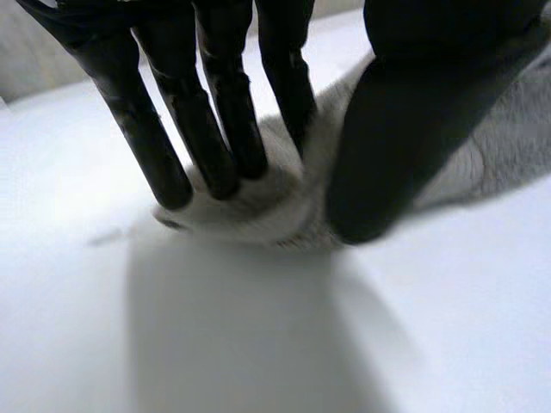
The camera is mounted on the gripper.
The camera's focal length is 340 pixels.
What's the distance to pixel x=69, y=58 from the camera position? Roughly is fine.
Somewhere near 62 centimetres.
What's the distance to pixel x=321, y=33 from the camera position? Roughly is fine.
Somewhere near 60 centimetres.
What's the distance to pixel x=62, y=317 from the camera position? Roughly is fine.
Somewhere near 17 centimetres.
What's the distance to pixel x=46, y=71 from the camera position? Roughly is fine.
Somewhere near 62 centimetres.
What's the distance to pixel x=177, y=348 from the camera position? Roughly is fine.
Somewhere near 15 centimetres.
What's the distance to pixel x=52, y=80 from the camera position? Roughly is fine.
Somewhere near 63 centimetres.
